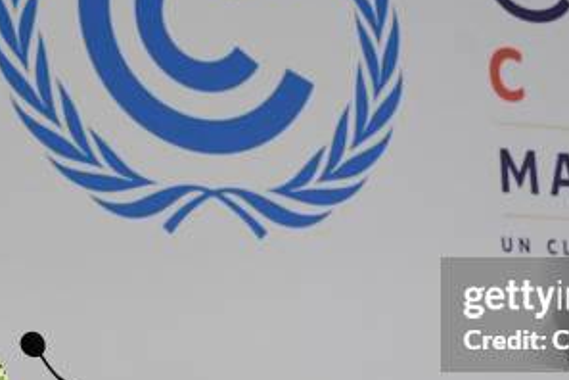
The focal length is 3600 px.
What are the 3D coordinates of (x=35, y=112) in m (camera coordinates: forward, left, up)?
(10.09, 0.70, 0.22)

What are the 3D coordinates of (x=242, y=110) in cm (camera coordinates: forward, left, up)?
(1067, 12, 24)

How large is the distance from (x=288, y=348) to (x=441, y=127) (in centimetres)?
106

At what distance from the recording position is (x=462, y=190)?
11.1m

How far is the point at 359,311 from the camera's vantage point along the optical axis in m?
10.7

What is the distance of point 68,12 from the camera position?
10353mm

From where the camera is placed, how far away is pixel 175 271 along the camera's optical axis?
10.2 metres

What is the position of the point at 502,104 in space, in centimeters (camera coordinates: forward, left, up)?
(1134, -69, 27)

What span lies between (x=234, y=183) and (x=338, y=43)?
685 mm

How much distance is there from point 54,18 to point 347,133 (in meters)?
1.08

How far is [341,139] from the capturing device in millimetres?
10842

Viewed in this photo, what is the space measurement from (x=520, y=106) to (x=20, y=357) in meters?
2.24

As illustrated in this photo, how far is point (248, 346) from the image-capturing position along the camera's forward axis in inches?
407

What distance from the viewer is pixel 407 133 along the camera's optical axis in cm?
1103

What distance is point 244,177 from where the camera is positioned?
10.5 metres

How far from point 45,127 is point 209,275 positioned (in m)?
0.65

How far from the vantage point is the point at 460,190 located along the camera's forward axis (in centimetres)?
1111

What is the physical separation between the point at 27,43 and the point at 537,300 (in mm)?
2019
